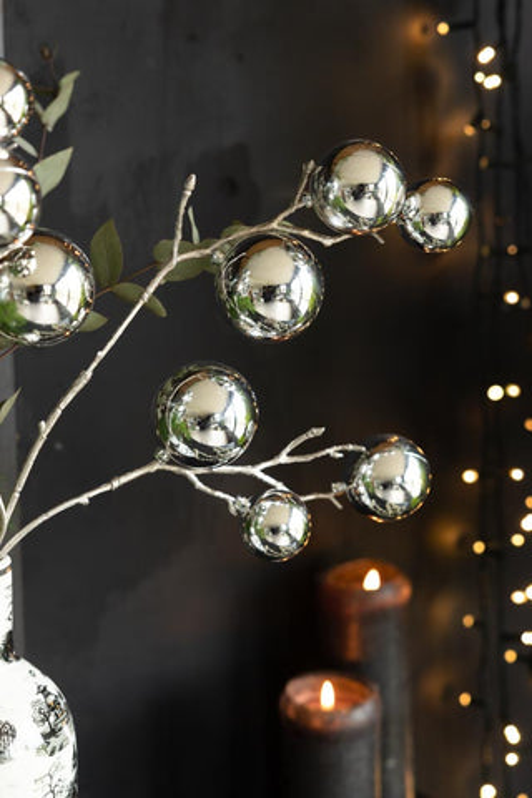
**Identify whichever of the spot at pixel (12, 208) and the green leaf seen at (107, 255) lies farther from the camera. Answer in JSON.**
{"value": "green leaf seen at (107, 255)"}

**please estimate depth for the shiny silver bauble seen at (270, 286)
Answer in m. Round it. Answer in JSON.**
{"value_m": 0.86}

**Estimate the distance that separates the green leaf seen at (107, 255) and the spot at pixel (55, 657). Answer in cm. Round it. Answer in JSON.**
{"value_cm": 42}

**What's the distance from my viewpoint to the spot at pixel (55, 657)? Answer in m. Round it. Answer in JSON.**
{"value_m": 1.24}

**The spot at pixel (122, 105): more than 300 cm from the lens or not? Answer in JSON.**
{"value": false}

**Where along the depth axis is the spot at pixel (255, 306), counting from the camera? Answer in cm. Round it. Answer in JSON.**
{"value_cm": 86}

